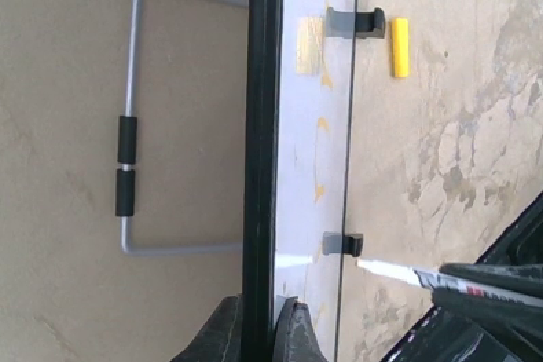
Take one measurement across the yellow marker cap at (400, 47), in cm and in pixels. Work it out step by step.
True span: about 4.2 cm
Endpoints: (400, 18), (400, 77)
Span in the image = 77 - 18 = 59 px
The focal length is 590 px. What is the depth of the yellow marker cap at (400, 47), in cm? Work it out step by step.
Depth = focal length * true span / span in the image = 590 * 4.2 / 59 = 42.0 cm
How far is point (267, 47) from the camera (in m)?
0.106
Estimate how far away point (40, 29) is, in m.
0.296
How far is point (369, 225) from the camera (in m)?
0.454
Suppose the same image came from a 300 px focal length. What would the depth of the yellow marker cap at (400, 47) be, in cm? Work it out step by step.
Depth = focal length * true span / span in the image = 300 * 4.2 / 59 = 21.4 cm
